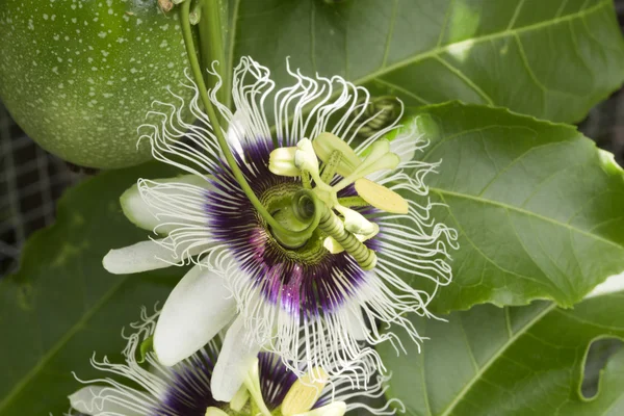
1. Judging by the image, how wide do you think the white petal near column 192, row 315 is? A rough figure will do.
~1 cm
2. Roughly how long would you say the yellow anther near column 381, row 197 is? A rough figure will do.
~1 cm
